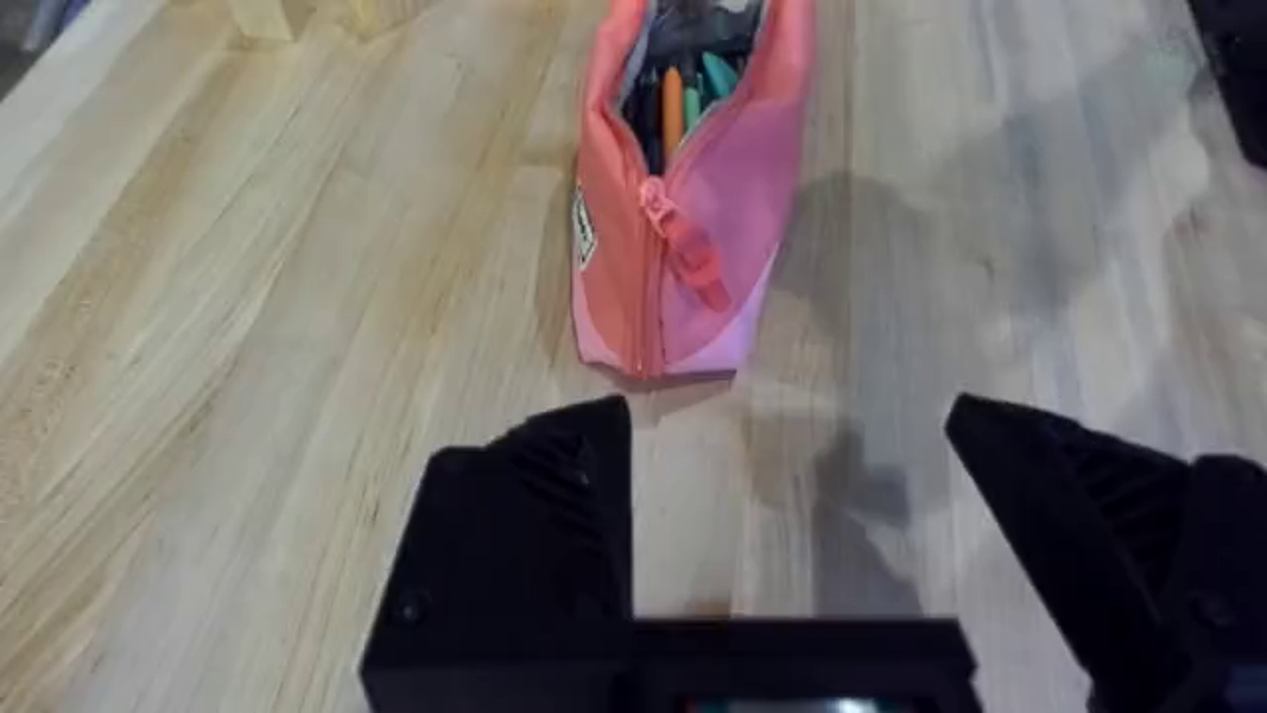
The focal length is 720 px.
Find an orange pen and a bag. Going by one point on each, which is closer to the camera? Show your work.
Orange pen: pixel (670, 105), depth ≈ 35.3 cm
Bag: pixel (680, 230), depth ≈ 26.4 cm
Compare the depths: 26.4 < 35.3
Closer: bag
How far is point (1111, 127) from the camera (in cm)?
44.6
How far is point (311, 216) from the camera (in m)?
0.359
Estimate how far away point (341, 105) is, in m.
0.397
